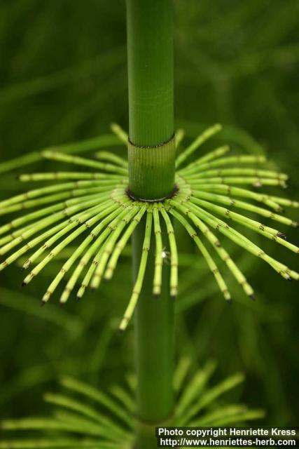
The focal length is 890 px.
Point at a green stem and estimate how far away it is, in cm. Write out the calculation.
Pixel: (153, 348)
Opposite edges: (143, 222), (153, 447)
Apparent size = √((153 - 143)² + (447 - 222)²) = 225 px
Actual size ≈ 5.9 cm
Depth = focal length × actual size / apparent size = 890 × 5.9 / 225 = 23.3 cm
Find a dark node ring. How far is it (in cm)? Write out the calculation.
Pixel: (155, 200)
Opposite edges: (130, 198), (178, 191)
Apparent size = √((178 - 130)² + (198 - 191)²) = 49 px
Actual size ≈ 1.2 cm
Depth = focal length × actual size / apparent size = 890 × 1.2 / 49 = 21.8 cm
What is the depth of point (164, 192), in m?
0.21
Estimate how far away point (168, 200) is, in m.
0.21
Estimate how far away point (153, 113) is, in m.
0.20
